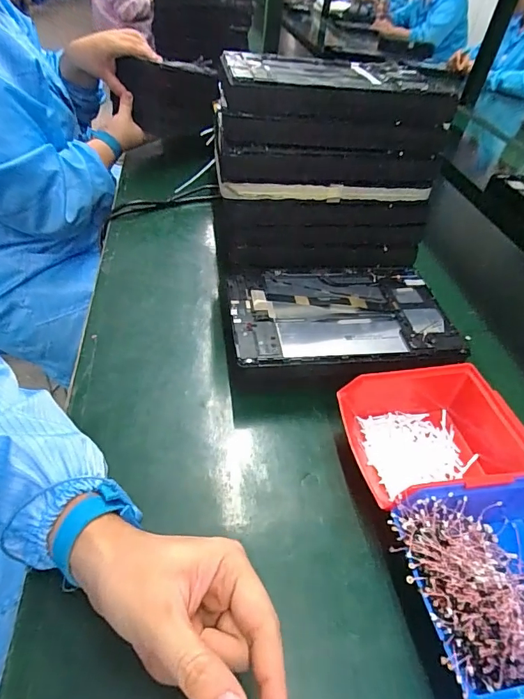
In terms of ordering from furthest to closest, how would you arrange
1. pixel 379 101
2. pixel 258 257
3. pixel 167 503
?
1. pixel 258 257
2. pixel 379 101
3. pixel 167 503

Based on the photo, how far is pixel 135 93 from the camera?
30.30 inches

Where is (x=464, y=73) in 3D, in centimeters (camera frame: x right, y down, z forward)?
(76.4, -104.1, 161.7)

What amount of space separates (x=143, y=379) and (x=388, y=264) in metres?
0.337

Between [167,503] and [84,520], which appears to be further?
[167,503]

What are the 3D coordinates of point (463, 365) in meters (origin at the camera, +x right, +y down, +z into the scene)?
(0.190, 0.015, 0.403)

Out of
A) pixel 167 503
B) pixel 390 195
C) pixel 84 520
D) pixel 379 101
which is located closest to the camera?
pixel 84 520

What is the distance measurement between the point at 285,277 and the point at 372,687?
384 mm

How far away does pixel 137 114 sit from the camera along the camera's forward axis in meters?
0.788

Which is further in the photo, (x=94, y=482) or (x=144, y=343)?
(x=144, y=343)

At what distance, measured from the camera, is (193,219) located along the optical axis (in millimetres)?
700

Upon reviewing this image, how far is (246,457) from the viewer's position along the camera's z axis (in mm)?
390

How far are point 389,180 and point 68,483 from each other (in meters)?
0.438

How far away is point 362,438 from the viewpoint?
396 millimetres

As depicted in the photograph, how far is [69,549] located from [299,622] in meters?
0.164

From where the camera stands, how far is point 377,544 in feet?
1.139

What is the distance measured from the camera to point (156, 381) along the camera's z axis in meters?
0.447

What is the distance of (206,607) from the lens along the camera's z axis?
0.249 meters

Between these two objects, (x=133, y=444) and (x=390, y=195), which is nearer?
(x=133, y=444)

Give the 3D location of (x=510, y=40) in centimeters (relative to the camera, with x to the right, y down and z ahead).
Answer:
(92.7, -115.4, 159.9)

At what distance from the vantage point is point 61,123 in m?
0.709

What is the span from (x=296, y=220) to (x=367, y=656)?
423 millimetres

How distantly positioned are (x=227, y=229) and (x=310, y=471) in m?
0.296
